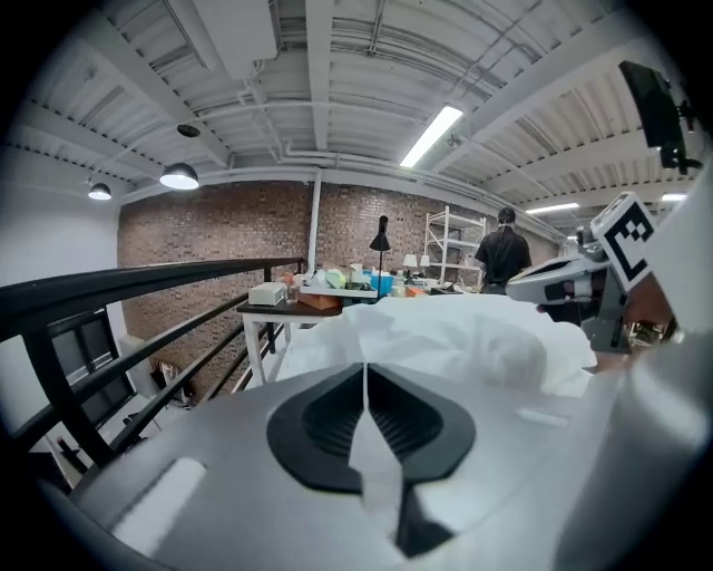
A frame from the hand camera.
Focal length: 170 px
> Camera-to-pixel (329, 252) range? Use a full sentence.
Pixel (329, 252) is at a depth of 9.5 feet.
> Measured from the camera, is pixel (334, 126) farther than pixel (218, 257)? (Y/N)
N
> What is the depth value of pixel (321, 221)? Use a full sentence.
The range from the camera to pixel (321, 221) is 9.3 feet.
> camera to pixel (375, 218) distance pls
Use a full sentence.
The camera is separated from pixel (375, 218) by 9.7 feet.
